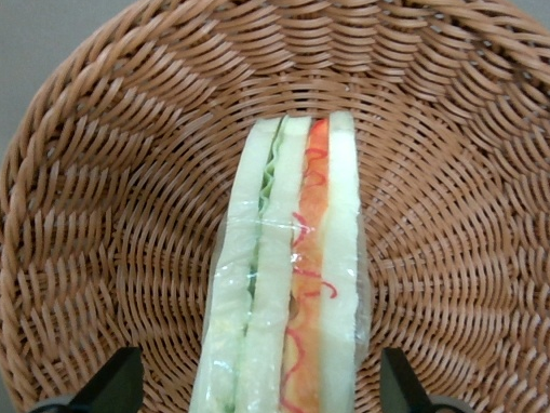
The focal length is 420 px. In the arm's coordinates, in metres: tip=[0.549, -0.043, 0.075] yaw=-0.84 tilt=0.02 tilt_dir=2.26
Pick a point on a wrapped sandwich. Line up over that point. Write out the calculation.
Wrapped sandwich: pixel (283, 314)
Going straight down, the gripper lands at: (264, 356)
Gap right in the picture ≈ 0.010 m
Gap up in the picture ≈ 0.027 m
Picture right, in the arm's axes = (cos(yaw), sin(yaw)) = (cos(-0.84), sin(-0.84)) = (0.667, -0.745)
Picture up, in the arm's axes = (-sin(yaw), cos(yaw)) = (0.745, 0.667)
Move = gap right × picture right + gap up × picture up = 0.010 × (0.667, -0.745) + 0.027 × (0.745, 0.667) = (0.027, 0.011) m
Goal = tip + move = (0.549, -0.043) + (0.027, 0.011) = (0.576, -0.032) m
Distance to move = √(0.027² + 0.011²) = 0.029 m
Lined up to begin with (within 0.02 m)? 0.029 ≥ 0.02, so no
